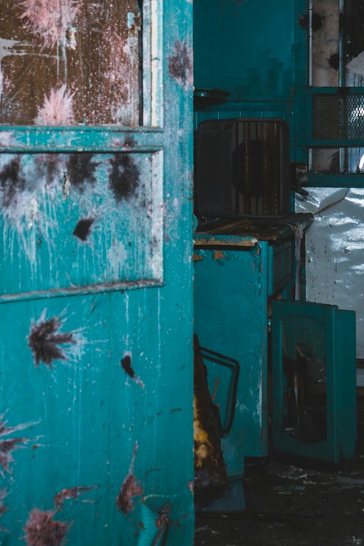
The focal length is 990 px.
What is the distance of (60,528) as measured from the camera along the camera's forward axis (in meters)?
2.35

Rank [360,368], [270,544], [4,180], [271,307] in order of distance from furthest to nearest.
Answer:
1. [360,368]
2. [271,307]
3. [270,544]
4. [4,180]

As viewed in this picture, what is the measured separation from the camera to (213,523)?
11.8ft

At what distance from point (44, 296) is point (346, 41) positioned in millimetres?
3986

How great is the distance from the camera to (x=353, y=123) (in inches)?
227

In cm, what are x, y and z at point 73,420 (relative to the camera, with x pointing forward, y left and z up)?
(235, 25, -34)

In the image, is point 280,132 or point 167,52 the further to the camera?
point 280,132

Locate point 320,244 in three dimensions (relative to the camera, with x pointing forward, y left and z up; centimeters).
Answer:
(578, -81, 17)

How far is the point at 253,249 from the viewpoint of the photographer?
4094mm

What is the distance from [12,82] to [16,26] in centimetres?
13

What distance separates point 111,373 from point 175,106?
68cm

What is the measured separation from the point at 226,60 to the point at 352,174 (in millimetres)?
1000

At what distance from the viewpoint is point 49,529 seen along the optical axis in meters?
2.33

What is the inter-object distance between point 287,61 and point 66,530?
3926mm

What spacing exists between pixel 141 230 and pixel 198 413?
4.56 ft

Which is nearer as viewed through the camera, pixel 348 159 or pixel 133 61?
pixel 133 61

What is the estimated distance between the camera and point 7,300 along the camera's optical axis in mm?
2218

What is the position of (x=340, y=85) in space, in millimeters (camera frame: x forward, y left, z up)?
(5779, -935, 1109)

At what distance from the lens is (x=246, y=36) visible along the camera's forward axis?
5.75 m

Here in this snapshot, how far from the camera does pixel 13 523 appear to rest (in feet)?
7.46

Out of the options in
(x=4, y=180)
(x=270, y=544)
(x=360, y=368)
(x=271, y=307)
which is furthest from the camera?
(x=360, y=368)

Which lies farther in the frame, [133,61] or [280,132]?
[280,132]

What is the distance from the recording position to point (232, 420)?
13.6ft
